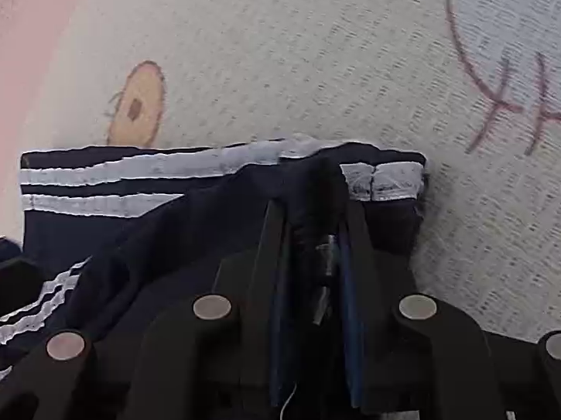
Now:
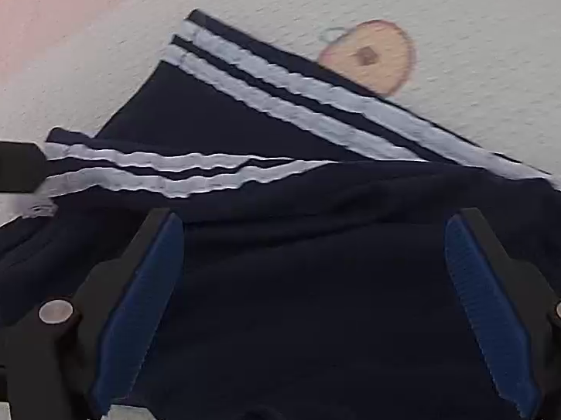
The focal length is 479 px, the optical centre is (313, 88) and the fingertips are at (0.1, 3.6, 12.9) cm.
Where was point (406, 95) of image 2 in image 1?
[164, 130]
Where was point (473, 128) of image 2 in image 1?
[219, 127]
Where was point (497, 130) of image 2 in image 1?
[239, 114]
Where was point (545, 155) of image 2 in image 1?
[291, 111]
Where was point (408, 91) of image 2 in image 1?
[165, 124]
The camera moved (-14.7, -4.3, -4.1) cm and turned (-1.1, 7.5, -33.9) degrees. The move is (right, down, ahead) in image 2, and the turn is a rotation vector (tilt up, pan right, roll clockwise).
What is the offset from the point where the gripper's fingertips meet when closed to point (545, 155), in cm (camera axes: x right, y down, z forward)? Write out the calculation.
Match in image 1: (291, 111)
Lens distortion: large, but it mostly cancels out here
Without the rotation = (291, 111) rotated by (1.1, -7.5, 33.9) degrees = (224, 68)
Disparity in x = 224 - 545 = -321 px
Pixels from centre = 224 - 313 = -89 px
Depth = (focal length × move right - pixels from centre × move ahead) / disparity = (479 × (-14.7) - (-89) × (-4.1)) / (-321) = (-7041.3 - 364.9) / (-321) = -7406.2 / (-321) = 23.1 cm
Right of the camera ≈ 12.3 cm
Down from the camera ≈ 3.5 cm
Offset = (right, down, depth) - fingertips = (12.3, 3.5, 23.1) - (0.1, 3.6, 12.9) = (12.2, -0.1, 10.2) cm
Between the fingers? no
